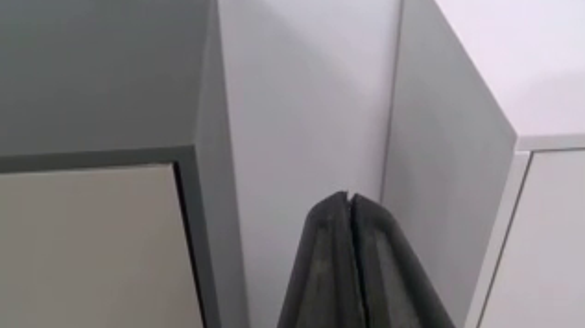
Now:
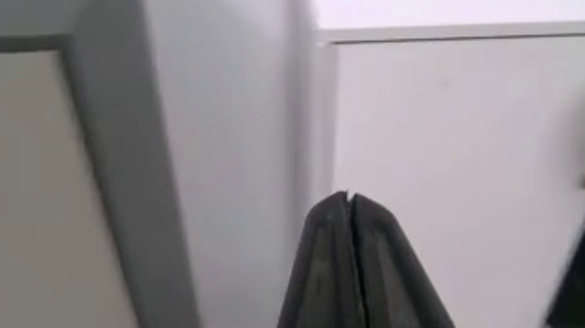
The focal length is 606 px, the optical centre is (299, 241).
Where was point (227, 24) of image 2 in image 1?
[320, 78]
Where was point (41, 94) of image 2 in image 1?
[147, 216]
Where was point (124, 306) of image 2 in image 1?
out of view
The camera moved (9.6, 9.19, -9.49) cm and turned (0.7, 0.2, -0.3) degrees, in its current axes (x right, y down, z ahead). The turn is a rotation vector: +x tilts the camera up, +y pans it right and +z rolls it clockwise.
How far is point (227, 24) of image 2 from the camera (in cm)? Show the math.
Same point in image 1: (320, 78)
Lens distortion: small
With the camera's turn undone = (320, 78) rotated by (-0.7, -0.2, 0.3) degrees = (319, 86)
Shift in x = 319 - 227 = 92 px
Pixels from centre = 319 - 299 = 20 px
Depth = (focal length * move right - pixels from centre * move ahead) / shift = (606 * 9.6 - 20 * (-9.49)) / 92 = (5817.6 - (-189.8)) / 92 = 6007.4 / 92 = 65.3 cm
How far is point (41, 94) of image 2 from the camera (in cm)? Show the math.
Same point in image 1: (147, 216)
Lens distortion: small
With the camera's turn undone = (147, 216) rotated by (-0.7, -0.2, 0.3) degrees = (145, 223)
Shift in y = 223 - 94 = 129 px
Pixels from centre = 223 - 241 = -18 px
Depth = (focal length * move down - pixels from centre * move ahead) / shift = (606 * 9.19 - (-18) * (-9.49)) / 129 = (5569.14 - 170.82) / 129 = 5398.32 / 129 = 41.8 cm
